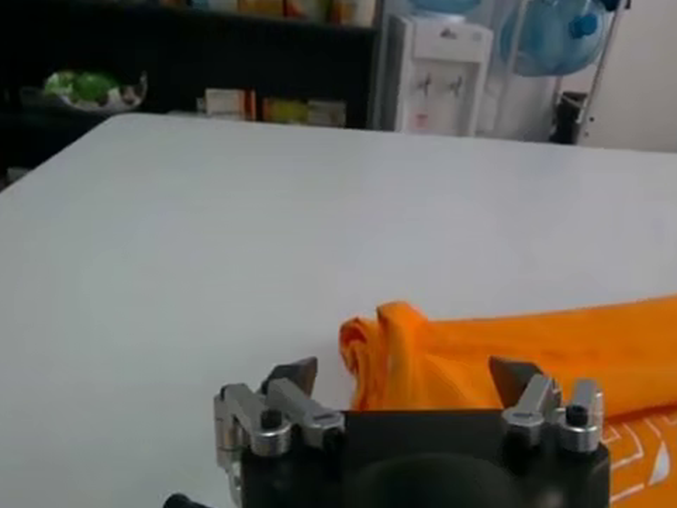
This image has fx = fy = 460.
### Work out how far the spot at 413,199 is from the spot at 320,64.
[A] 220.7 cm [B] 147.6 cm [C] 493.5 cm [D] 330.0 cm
B

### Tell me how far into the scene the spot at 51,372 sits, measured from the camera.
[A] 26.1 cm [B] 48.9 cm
A

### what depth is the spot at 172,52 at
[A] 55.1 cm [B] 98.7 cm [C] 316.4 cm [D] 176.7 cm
D

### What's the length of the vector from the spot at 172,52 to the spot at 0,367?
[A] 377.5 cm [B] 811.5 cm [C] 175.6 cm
C

